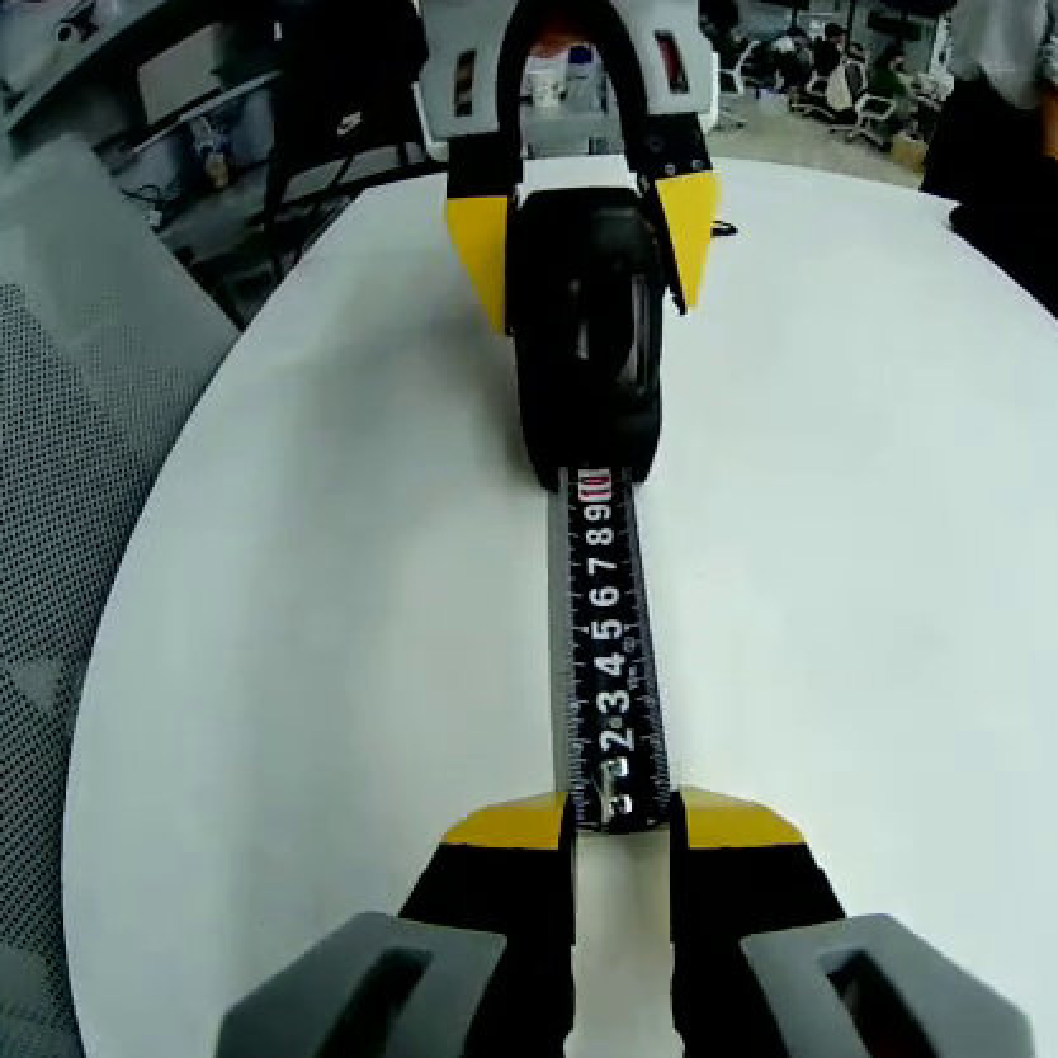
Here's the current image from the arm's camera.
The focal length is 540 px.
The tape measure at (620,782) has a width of 2.2 cm.
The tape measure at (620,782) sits 11.8 cm from the camera.
